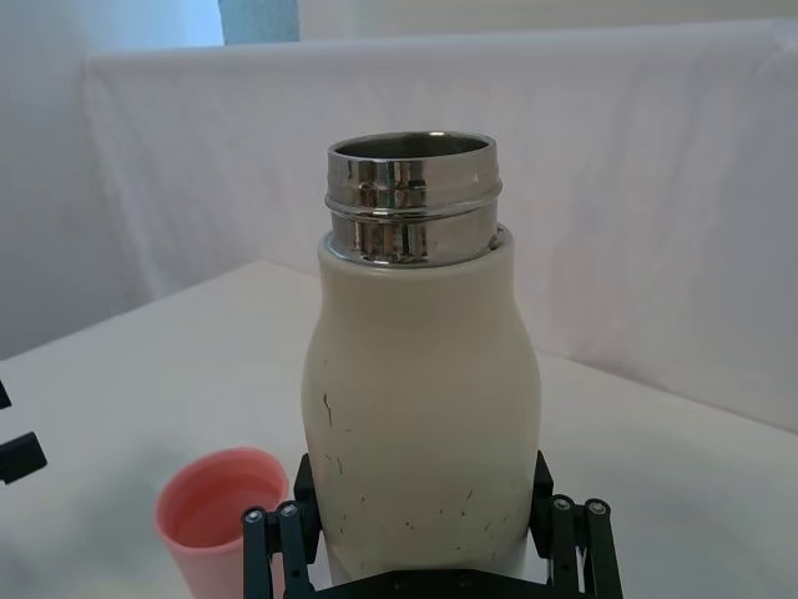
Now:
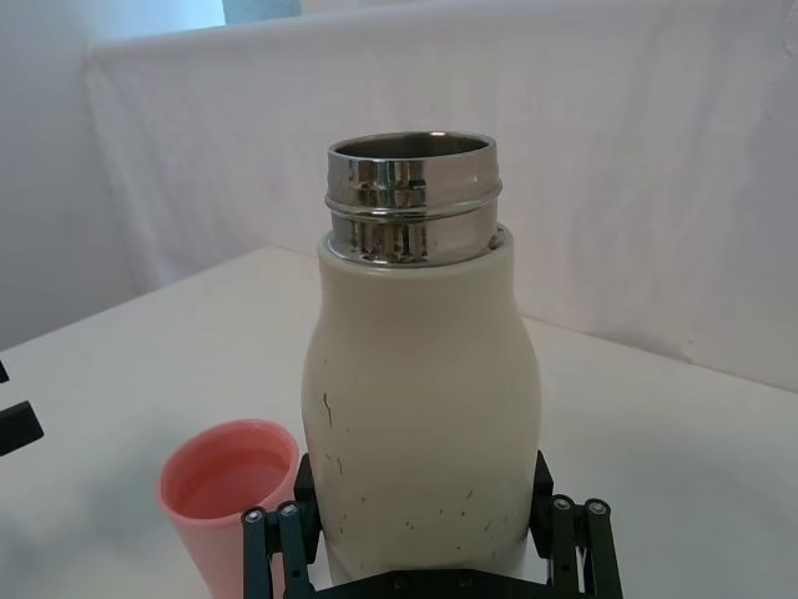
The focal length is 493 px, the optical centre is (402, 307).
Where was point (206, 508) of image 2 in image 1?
[200, 533]
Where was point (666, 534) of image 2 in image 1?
[637, 562]
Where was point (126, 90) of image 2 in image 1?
[125, 101]
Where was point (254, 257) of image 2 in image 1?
[249, 271]
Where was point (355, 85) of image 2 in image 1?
[352, 111]
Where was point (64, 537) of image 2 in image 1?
[59, 556]
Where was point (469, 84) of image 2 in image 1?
[461, 117]
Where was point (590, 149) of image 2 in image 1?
[576, 184]
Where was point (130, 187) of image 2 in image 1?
[125, 196]
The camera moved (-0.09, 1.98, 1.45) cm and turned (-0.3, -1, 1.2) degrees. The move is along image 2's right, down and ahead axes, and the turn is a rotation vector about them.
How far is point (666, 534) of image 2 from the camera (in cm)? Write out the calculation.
Match in image 1: (637, 562)
Lens distortion: small
Corrected for the turn = (637, 562) rotated by (0.3, 1, -1.2) degrees = (652, 556)
Parallax in y = 556 - 534 = 22 px
Pixels from centre = 556 - 307 = 249 px
Depth = (focal length * move down - pixels from centre * move ahead) / parallax = (493 * 1.98 - 249 * 1.45) / 22 = (976.14 - 361.05) / 22 = 615.09 / 22 = 28.0 cm
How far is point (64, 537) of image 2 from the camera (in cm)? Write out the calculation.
Match in image 1: (59, 556)
Lens distortion: small
Corrected for the turn = (59, 556) rotated by (0.3, 1, -1.2) degrees = (78, 557)
Parallax in y = 557 - 537 = 20 px
Pixels from centre = 557 - 307 = 250 px
Depth = (focal length * move down - pixels from centre * move ahead) / parallax = (493 * 1.98 - 250 * 1.45) / 20 = (976.14 - 362.5) / 20 = 613.64 / 20 = 30.7 cm
